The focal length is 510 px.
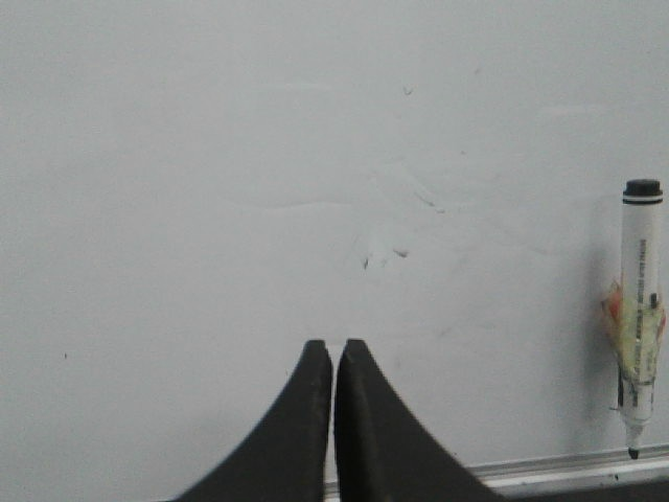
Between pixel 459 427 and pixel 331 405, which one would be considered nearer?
pixel 331 405

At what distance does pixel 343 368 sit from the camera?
0.318ft

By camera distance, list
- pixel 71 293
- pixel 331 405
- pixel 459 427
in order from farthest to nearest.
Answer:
pixel 459 427
pixel 71 293
pixel 331 405

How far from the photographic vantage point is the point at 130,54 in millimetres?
235

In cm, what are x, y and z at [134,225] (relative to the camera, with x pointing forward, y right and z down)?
(25.1, -9.7, -0.2)

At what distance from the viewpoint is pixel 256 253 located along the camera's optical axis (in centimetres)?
25.5

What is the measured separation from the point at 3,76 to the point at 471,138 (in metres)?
0.22

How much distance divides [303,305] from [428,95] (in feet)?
0.39

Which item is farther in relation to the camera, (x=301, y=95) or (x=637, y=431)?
(x=637, y=431)

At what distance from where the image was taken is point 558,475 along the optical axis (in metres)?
0.29

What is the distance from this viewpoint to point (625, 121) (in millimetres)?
245

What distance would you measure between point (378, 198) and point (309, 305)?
65mm

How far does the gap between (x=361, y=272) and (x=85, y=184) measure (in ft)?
0.46

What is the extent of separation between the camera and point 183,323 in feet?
0.86

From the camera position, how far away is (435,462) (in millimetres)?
70

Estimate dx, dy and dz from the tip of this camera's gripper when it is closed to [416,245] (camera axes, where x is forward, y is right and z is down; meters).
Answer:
(0.139, 0.041, -0.026)

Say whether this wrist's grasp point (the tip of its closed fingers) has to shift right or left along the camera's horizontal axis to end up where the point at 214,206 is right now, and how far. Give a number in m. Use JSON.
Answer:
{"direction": "left", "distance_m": 0.058}

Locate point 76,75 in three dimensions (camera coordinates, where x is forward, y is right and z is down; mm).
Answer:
(236, -117, -70)

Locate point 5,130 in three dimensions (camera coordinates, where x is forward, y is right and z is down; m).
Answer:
(0.240, -0.152, -0.046)

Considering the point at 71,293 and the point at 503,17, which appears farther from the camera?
the point at 71,293

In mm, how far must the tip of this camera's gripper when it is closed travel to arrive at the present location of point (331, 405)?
17

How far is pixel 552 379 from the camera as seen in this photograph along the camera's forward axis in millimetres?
276

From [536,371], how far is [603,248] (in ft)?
0.24

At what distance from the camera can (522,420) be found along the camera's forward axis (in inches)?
11.08

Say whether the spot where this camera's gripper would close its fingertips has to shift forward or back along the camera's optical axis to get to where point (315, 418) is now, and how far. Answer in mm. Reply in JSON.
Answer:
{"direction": "back", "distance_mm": 36}

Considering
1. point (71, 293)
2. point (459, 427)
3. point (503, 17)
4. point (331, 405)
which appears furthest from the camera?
point (459, 427)

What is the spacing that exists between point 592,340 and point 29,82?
0.990 feet
